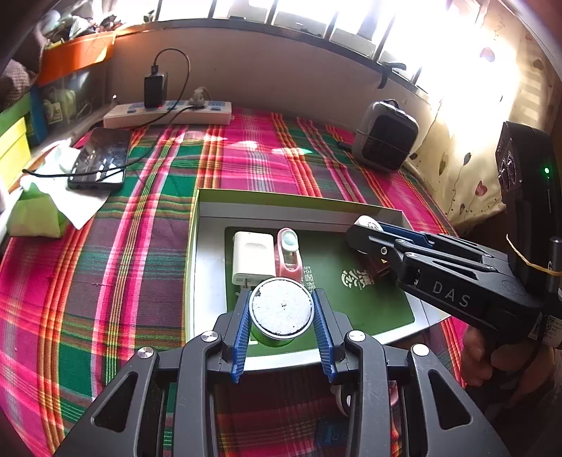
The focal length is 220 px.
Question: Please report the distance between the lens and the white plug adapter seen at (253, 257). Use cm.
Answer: 16.5

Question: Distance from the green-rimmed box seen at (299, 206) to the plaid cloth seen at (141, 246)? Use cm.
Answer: 15.5

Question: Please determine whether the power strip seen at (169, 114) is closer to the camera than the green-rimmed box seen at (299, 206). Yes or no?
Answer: no

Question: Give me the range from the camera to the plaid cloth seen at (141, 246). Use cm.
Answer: 16.5

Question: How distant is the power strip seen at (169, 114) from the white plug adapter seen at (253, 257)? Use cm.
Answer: 32.2

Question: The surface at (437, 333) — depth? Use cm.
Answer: 18.6

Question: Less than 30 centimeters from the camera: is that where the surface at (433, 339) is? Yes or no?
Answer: yes

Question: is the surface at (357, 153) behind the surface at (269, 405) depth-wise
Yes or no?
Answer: yes

